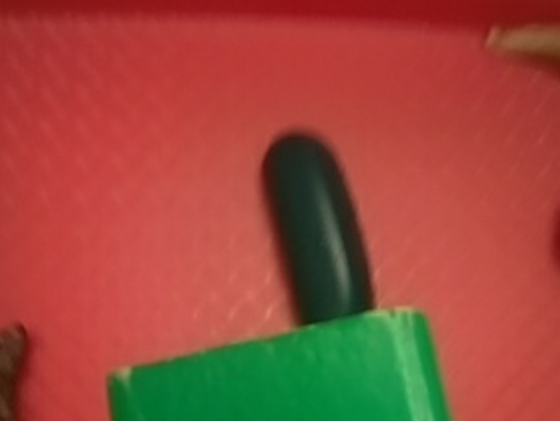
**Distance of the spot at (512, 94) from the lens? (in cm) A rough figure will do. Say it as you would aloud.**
Twenty-five centimetres

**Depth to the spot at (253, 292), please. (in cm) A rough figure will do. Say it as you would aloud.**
Twenty-two centimetres

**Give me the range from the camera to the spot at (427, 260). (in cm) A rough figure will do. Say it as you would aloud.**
Twenty-three centimetres

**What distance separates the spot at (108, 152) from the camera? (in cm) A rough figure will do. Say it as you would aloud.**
Twenty-three centimetres

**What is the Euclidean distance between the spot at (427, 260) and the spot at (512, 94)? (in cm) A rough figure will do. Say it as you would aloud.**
Seven centimetres

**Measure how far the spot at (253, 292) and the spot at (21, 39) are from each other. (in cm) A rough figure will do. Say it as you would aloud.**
Twelve centimetres

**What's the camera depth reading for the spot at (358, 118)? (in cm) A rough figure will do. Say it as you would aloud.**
Twenty-four centimetres

